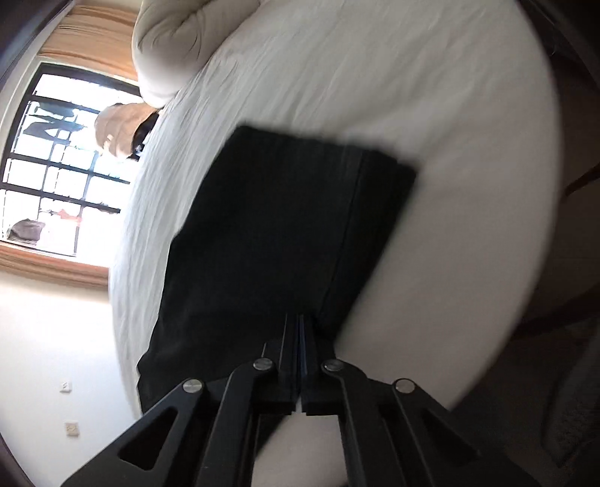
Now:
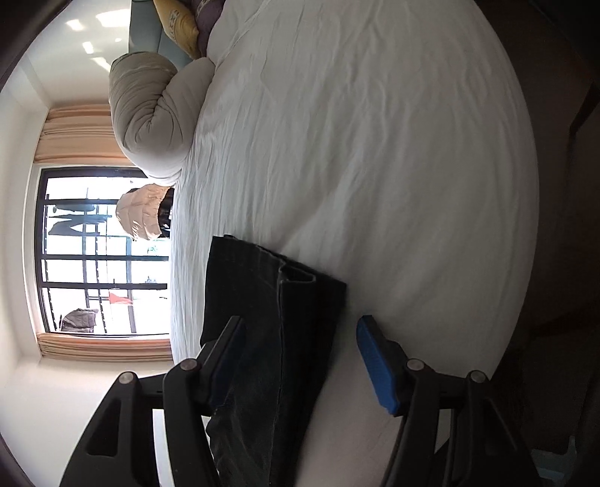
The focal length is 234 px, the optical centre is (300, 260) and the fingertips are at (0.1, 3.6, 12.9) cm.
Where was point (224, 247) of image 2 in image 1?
[250, 136]
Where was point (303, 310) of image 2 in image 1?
[382, 183]
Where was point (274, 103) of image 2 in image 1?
[351, 33]
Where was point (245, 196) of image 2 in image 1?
[290, 95]
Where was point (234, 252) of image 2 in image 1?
[265, 140]
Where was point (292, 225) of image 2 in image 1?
[356, 120]
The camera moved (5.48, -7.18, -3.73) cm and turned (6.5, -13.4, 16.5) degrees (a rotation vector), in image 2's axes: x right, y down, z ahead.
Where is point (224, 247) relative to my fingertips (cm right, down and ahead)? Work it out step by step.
Match in image 1: (250, 136)
Lens distortion: too large to triangulate
Depth ≈ 26.1 cm
Right of the camera ≈ -8.9 cm
Down from the camera ≈ -1.4 cm
Offset = (right, down, depth) - fingertips = (-8.9, -1.4, 26.1) - (0.1, 3.6, 12.9) = (-9.0, -5.0, 13.2) cm
Between the fingers? no
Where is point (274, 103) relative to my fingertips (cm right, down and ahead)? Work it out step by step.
Match in image 1: (351, 33)
Lens distortion: noticeable, but triangulation still works here
With the camera's turn undone = (351, 33) rotated by (-6.5, 13.4, -16.5) degrees = (341, 59)
Disparity in x = 341 - 274 = 67 px
Pixels from centre = 341 - 300 = 41 px
Depth = (focal length × move right - pixels from centre × move ahead) / disparity = (234 × 5.48 - 41 × (-3.73)) / 67 = (1282.32 - (-152.93)) / 67 = 1435.25 / 67 = 21.4 cm
Right of the camera ≈ -2.9 cm
Down from the camera ≈ -17.3 cm
Offset = (right, down, depth) - fingertips = (-2.9, -17.3, 21.4) - (0.1, 3.6, 12.9) = (-3.0, -20.9, 8.5) cm
Between the fingers? no
